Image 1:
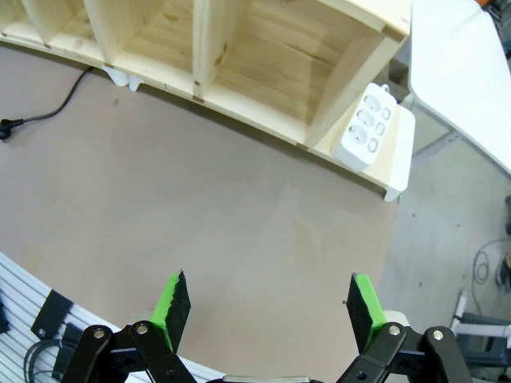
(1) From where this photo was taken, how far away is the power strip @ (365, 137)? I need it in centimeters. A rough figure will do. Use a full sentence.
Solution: The camera sees the power strip @ (365, 137) at a depth of 48 centimetres.
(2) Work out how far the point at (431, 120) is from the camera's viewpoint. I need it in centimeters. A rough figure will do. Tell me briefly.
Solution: The depth at the point at (431, 120) is 179 centimetres.
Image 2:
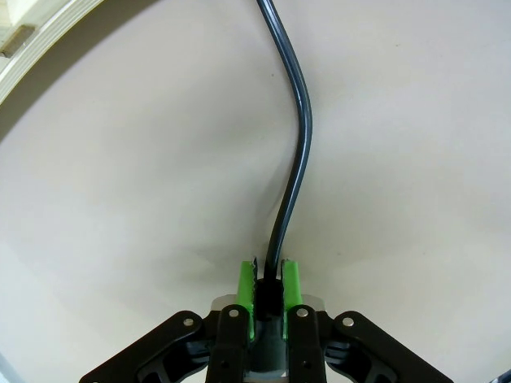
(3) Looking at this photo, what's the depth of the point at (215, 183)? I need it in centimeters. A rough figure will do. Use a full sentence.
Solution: Judging by eye, the point at (215, 183) is 15 centimetres from the camera.
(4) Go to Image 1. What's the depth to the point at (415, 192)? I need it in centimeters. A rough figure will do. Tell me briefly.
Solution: The depth of the point at (415, 192) is 165 centimetres.
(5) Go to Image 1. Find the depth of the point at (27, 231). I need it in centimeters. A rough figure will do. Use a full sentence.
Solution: The distance between the camera and the point at (27, 231) comes out to 41 centimetres.
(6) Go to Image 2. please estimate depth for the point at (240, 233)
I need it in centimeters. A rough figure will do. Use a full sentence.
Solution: Measured from the camera, the point at (240, 233) is 16 centimetres away.
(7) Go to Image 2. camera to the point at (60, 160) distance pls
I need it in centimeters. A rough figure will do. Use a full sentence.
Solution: The distance between the lens and the point at (60, 160) is 16 centimetres.
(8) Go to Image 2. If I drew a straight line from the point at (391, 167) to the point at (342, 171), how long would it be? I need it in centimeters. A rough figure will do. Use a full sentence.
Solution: The segment joining the point at (391, 167) and the point at (342, 171) has a length of 3 centimetres.
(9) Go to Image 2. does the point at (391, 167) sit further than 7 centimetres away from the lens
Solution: yes
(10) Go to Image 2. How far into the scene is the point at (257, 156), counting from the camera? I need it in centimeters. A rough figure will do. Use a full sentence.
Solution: The point at (257, 156) lies at roughly 15 centimetres from the camera.
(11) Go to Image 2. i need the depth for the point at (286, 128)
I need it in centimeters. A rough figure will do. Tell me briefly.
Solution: The point at (286, 128) sits 14 centimetres from the camera.
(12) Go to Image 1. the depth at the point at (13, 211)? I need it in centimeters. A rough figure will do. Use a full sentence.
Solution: Along the camera's viewing axis, the point at (13, 211) is 41 centimetres out.
